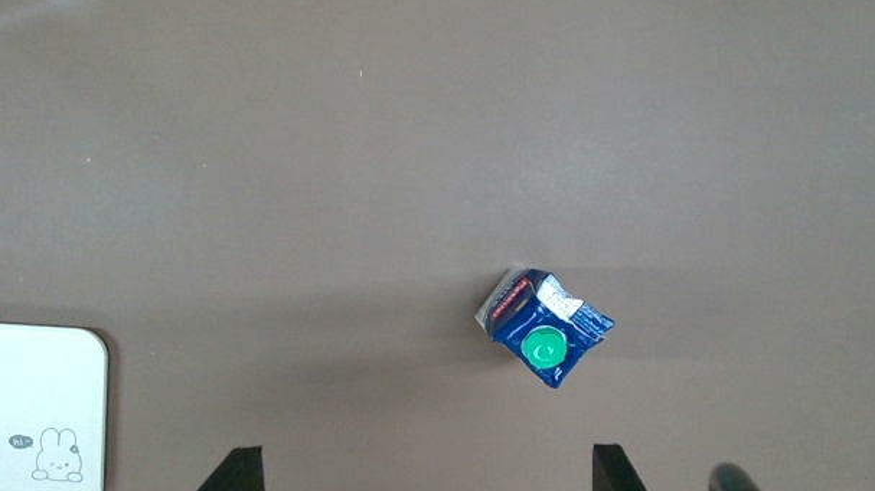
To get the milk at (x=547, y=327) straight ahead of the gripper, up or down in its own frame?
down

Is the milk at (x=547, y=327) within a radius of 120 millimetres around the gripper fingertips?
no

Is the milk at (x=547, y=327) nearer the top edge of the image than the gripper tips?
yes

